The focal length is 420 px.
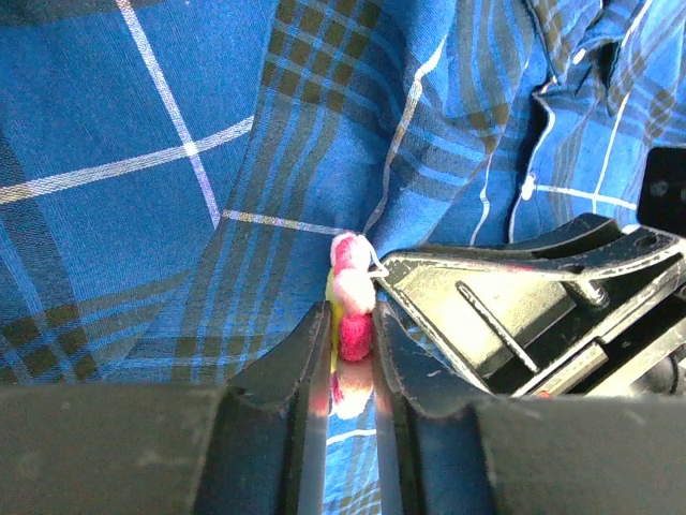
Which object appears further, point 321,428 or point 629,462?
point 321,428

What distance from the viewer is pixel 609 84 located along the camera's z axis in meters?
0.237

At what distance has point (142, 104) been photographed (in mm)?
113

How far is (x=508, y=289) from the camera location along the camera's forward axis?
6.76 inches

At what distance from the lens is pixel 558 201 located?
256 mm

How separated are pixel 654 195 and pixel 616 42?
0.278 feet

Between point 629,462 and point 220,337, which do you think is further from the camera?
point 220,337

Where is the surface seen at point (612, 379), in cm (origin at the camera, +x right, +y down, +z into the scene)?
(10.0, 4.6, 15.6)

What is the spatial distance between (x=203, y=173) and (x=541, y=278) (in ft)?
0.445

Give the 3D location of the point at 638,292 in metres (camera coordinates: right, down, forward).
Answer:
(0.110, 0.013, 0.157)

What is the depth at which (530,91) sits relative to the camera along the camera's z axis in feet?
0.698

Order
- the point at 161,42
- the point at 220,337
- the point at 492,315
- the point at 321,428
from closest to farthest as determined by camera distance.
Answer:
the point at 321,428, the point at 161,42, the point at 220,337, the point at 492,315

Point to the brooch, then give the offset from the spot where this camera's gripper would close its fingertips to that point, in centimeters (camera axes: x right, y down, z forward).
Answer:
(354, 311), offset (0.1, -0.2, -1.8)

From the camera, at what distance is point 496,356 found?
17.9 cm

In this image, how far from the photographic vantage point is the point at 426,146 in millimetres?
144

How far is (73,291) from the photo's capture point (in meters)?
0.116

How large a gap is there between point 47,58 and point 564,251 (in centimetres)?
19.3

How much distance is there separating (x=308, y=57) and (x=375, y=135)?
0.039 metres
